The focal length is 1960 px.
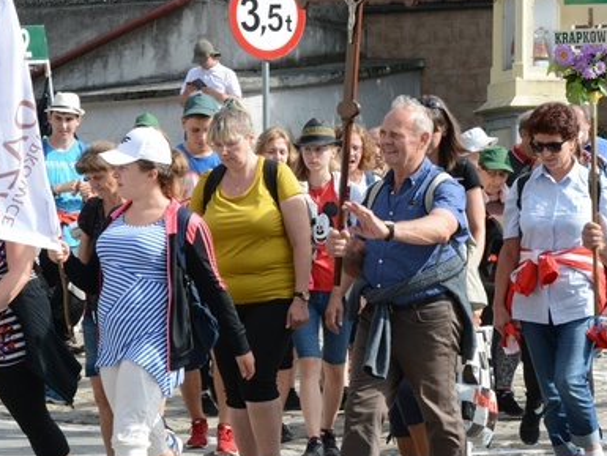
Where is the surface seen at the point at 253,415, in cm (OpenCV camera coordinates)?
(-24, 88, 916)

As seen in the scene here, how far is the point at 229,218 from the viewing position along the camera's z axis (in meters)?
9.53

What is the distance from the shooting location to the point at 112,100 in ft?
74.3

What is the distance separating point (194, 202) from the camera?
976 centimetres

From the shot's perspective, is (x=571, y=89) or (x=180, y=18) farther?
(x=180, y=18)

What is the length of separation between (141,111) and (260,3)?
8.25 m

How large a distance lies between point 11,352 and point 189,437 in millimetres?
2957

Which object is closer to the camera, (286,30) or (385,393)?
(385,393)

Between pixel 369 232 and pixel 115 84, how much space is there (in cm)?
1619

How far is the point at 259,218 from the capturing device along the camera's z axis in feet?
31.1

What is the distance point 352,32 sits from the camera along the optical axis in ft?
29.1

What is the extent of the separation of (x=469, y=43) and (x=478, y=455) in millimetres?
16312

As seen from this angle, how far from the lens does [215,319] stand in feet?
26.7

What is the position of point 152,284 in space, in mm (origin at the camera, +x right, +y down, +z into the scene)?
(-608, 228, 7857)

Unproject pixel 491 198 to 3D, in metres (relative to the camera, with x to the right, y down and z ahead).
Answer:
(1.17, -0.19, 12.23)

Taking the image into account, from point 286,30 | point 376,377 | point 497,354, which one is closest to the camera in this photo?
point 376,377

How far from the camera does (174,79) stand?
23235 millimetres

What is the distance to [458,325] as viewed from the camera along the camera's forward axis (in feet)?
26.9

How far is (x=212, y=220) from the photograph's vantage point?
377 inches

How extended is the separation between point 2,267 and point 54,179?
4.86 meters

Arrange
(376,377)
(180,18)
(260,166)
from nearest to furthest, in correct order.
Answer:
(376,377)
(260,166)
(180,18)

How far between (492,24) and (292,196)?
16.2 metres
